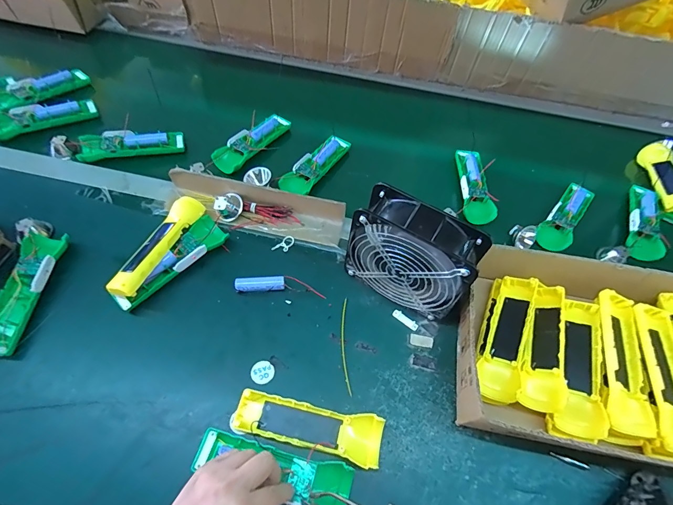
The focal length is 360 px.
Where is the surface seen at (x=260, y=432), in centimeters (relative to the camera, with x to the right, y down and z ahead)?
(-8.4, 19.8, 39.7)

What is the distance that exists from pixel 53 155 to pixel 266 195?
39.6 centimetres

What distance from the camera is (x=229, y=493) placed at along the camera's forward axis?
0.947ft

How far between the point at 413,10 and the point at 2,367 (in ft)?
2.90

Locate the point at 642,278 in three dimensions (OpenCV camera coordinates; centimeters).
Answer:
(40.5, 3.4, 47.7)

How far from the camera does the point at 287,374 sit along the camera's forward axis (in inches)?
17.57

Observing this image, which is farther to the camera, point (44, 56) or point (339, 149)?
point (44, 56)

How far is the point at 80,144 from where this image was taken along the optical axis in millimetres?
623

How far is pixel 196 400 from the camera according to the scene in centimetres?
42.6

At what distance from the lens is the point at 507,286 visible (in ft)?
1.61

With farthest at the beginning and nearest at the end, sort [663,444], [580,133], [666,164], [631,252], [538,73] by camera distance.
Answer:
[580,133] > [538,73] > [666,164] > [631,252] > [663,444]

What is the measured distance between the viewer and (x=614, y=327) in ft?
1.50

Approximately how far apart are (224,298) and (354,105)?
0.66 meters

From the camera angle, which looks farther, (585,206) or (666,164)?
(666,164)

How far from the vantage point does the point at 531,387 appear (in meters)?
0.42

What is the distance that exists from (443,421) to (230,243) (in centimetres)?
37.2

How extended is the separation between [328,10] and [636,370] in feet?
2.63

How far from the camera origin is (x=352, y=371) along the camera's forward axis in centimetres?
45.2

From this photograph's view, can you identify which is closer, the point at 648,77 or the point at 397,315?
the point at 397,315

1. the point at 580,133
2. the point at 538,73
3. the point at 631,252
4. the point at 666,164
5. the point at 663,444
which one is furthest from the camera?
the point at 580,133

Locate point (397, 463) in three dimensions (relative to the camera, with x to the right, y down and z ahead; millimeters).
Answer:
(68, 236, 401)

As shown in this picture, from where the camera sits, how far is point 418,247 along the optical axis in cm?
40.2

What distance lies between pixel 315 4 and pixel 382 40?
0.15 metres
